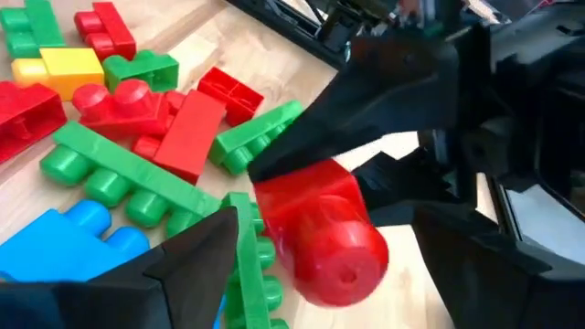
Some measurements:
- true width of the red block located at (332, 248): 3.4 cm
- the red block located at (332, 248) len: 5.1 cm
